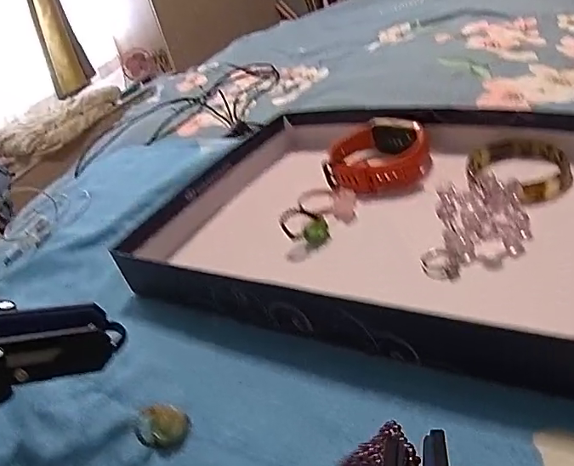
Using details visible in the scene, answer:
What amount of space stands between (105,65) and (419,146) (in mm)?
2675

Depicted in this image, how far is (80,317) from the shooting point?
0.718 feet

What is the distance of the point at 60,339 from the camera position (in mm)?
191

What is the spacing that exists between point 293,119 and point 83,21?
251.6cm

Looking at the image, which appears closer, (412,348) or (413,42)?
(412,348)

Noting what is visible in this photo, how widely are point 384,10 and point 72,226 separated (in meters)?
1.017

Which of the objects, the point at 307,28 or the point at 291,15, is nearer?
the point at 307,28

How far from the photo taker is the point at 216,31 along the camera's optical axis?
270.2 cm

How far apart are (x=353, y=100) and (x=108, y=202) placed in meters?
0.318

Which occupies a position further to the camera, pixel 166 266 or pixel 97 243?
pixel 97 243

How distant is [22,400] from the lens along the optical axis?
27.1 cm

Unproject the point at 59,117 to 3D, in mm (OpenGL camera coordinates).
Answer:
(-1047, 545, -2180)

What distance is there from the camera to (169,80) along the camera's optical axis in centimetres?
130.8

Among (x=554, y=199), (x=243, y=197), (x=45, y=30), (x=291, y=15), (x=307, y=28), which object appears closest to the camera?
(x=554, y=199)

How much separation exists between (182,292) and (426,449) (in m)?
0.194

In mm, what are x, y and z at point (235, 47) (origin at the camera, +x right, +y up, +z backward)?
(-163, 520, -1402)

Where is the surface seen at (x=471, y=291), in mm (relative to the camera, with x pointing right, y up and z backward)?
(81, -25, -220)

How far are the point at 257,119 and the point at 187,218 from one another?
0.557 m

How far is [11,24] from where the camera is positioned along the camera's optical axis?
2225 millimetres

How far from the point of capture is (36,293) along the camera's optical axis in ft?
1.254

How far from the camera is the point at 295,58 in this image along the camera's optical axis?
45.30 inches

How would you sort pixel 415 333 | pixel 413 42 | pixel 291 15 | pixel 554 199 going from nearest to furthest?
pixel 415 333
pixel 554 199
pixel 413 42
pixel 291 15

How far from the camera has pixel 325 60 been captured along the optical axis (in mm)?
1057
